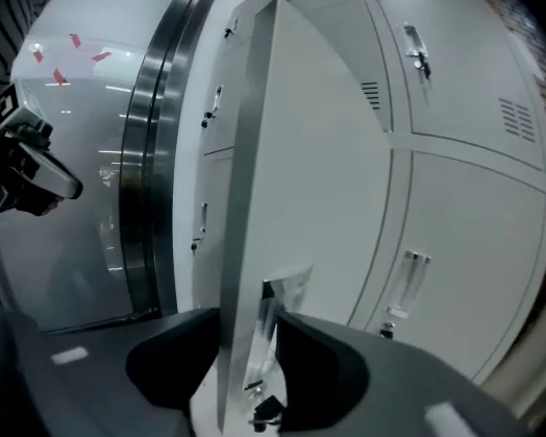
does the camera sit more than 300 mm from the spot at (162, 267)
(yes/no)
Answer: yes
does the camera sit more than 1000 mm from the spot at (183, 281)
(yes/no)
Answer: no
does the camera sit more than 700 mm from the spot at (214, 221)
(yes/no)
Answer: no
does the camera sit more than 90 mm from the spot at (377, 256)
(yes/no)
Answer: yes
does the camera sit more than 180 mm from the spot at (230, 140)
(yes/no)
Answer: yes
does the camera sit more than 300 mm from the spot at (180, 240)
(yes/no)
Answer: yes
